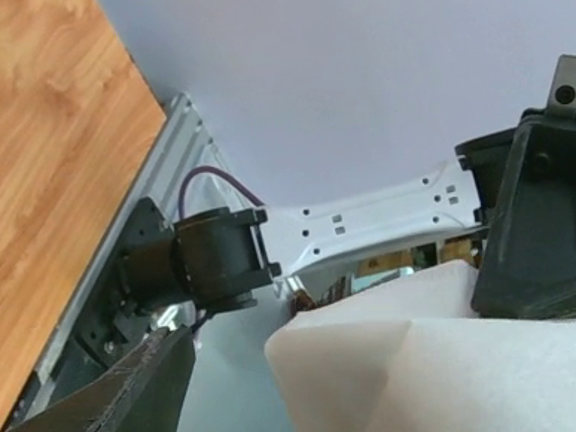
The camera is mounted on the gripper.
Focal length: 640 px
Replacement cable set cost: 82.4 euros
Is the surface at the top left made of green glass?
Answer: No, it has a brown wood-grain look.
What's the camera depth reading for the spot at pixel (58, 125)? Round it. Tell me briefly.
Answer: Depth: 59 cm.
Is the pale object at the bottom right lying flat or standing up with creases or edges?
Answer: It is raised up, with visible edges rather than lying flat.
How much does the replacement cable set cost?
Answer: 82.4 euros
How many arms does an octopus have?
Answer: An octopus has eight arms.
Give me the depth of the spot near (465, 376). Round it. Answer in a sentence.
Answer: The spot near (465, 376) sits about 10 cm away.
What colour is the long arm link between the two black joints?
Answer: The arm link is white.
